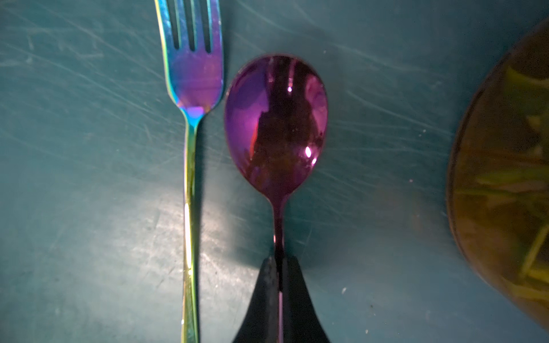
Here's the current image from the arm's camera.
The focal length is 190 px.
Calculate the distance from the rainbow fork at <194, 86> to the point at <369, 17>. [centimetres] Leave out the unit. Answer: 7.7
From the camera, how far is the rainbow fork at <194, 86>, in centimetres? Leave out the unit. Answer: 7.8
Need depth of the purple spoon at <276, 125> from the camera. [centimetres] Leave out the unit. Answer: 8.0
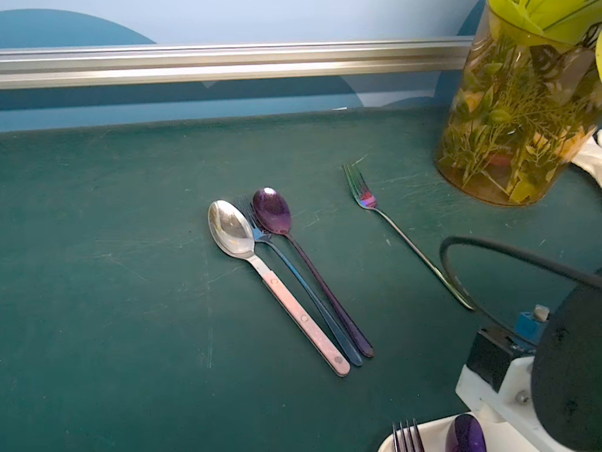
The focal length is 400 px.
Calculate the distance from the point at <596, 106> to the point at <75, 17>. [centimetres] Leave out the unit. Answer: 55.8
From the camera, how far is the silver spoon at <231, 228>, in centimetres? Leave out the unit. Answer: 38.5
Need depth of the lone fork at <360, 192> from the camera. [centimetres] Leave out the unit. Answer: 47.5
